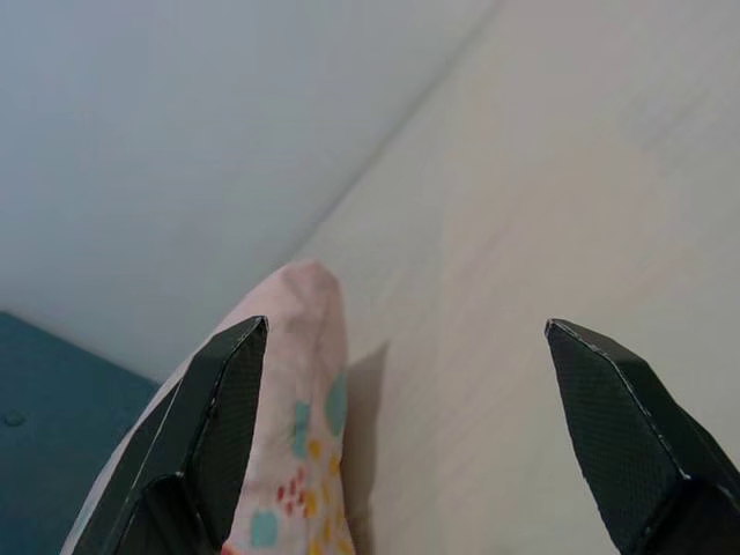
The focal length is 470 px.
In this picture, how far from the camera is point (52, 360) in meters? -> 0.902
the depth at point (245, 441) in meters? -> 0.091
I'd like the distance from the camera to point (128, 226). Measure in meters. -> 0.894
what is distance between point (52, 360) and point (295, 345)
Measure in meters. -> 0.804
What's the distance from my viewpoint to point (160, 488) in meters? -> 0.065
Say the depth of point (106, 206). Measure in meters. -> 0.878
